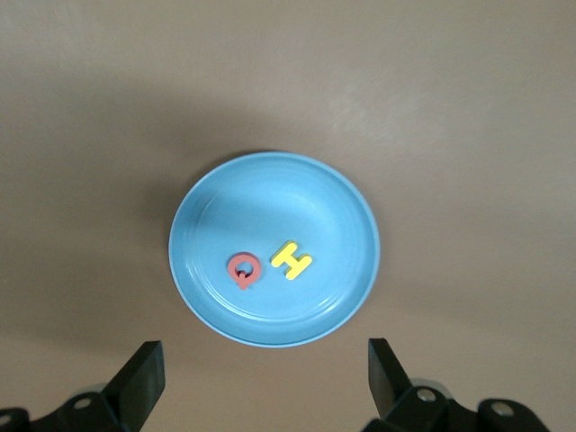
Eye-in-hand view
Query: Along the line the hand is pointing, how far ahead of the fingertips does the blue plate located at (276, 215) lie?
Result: 17.7 centimetres
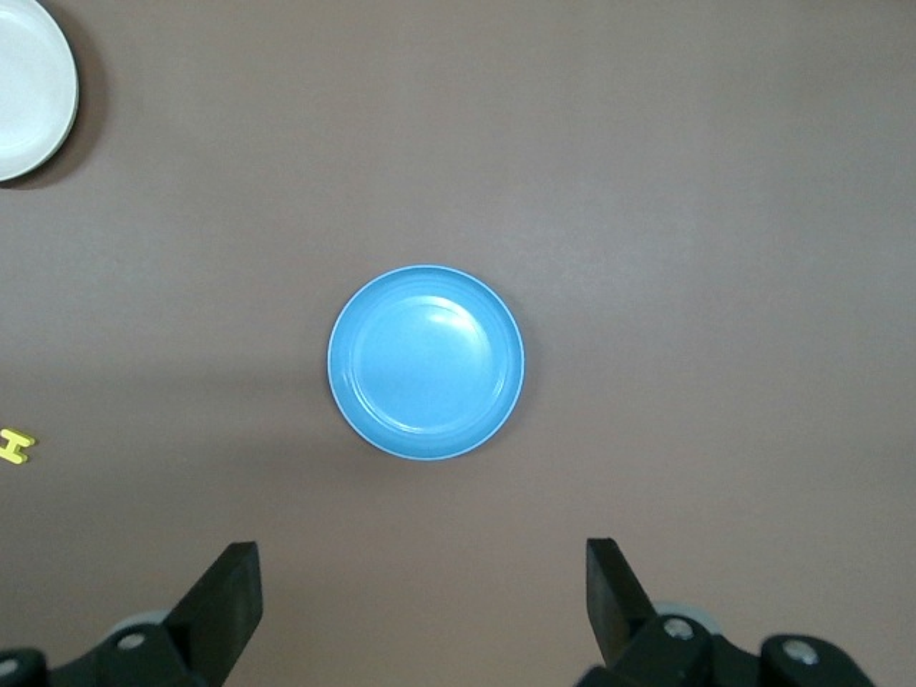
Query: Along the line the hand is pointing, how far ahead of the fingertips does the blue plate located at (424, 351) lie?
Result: 41.1 centimetres
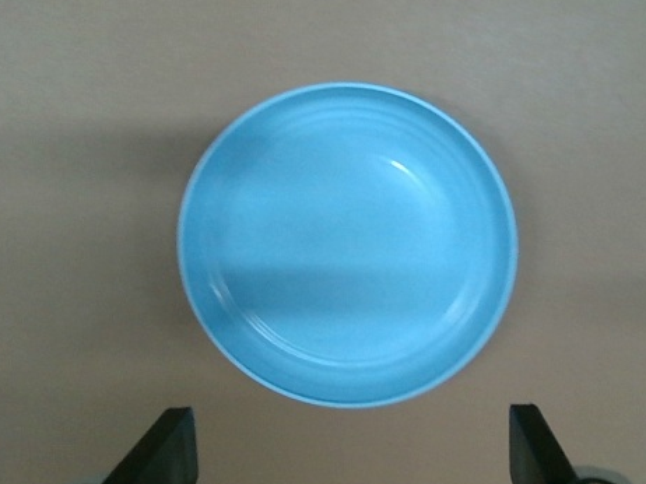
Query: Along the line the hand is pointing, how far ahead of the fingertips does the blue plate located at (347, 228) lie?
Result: 17.2 centimetres
